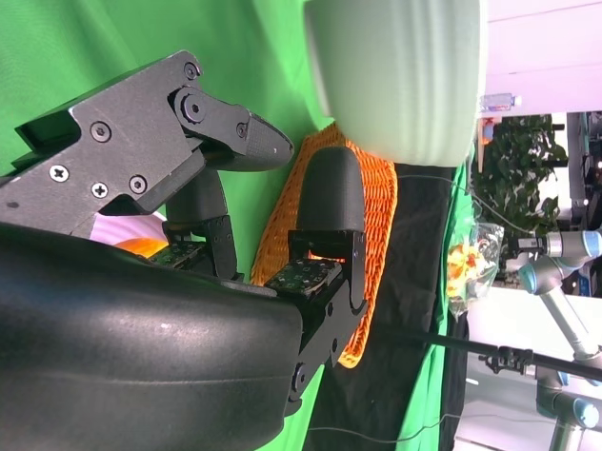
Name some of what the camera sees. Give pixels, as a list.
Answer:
- bowl (398,75)

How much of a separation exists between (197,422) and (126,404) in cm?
1.8

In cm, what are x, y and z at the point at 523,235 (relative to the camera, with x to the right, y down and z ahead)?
(66.7, 3.0, 108.9)

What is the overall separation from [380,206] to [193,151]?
0.448 m

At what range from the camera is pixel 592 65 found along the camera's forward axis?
203.0 cm

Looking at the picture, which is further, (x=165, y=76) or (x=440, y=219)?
(x=440, y=219)

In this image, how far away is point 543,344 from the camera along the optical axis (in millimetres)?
1629

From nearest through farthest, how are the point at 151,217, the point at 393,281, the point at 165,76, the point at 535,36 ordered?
1. the point at 165,76
2. the point at 151,217
3. the point at 393,281
4. the point at 535,36

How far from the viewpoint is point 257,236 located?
0.391m

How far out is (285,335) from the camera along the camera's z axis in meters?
0.097

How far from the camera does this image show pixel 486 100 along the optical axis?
1.164m

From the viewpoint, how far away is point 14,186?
0.072 m

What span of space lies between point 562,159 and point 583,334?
3.048 metres

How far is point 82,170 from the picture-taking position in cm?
8.3

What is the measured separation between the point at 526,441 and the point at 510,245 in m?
0.985

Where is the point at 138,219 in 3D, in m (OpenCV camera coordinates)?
(-0.107, -0.004, 0.246)

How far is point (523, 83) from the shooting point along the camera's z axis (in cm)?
222.8

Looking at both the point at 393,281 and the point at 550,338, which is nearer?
the point at 393,281
